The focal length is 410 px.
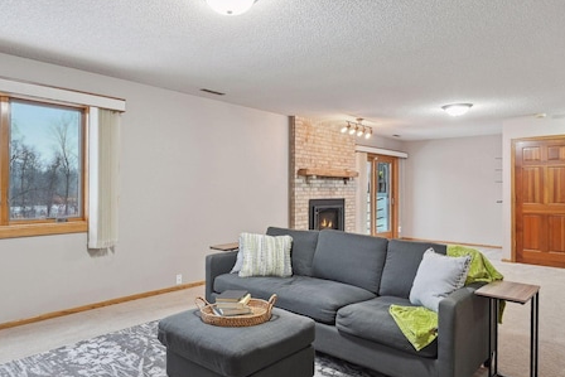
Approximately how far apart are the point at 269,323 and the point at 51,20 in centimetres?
253

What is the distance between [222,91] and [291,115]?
1731 millimetres

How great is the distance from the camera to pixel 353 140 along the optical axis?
24.8ft

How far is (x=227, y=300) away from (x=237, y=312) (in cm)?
26

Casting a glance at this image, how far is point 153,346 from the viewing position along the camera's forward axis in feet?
10.4

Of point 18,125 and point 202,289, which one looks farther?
point 202,289

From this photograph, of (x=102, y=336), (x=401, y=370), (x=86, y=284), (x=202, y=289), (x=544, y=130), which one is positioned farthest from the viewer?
(x=544, y=130)

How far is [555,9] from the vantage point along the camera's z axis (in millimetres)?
2610

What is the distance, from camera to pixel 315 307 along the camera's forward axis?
2.89m

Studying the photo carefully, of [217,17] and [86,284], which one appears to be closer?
[217,17]

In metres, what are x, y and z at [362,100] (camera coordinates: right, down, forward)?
(1.02, -1.13, 5.26)

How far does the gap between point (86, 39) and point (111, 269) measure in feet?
7.60

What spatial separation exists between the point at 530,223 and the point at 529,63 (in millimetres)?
3764

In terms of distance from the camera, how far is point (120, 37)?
3.16m

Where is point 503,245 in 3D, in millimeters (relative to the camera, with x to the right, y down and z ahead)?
(3726, 961, 6881)

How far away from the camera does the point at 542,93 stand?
4849 millimetres

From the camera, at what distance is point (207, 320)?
2338 millimetres

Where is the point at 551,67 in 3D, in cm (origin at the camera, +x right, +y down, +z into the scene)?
(250, -112, 382)

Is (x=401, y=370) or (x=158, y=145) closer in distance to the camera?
(x=401, y=370)

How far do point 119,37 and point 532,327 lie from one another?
11.4ft

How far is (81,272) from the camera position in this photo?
4085 millimetres

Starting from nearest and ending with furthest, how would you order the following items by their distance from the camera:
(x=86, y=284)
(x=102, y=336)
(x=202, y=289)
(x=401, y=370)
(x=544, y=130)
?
1. (x=401, y=370)
2. (x=102, y=336)
3. (x=86, y=284)
4. (x=202, y=289)
5. (x=544, y=130)

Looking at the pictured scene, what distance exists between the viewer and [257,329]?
2.24m
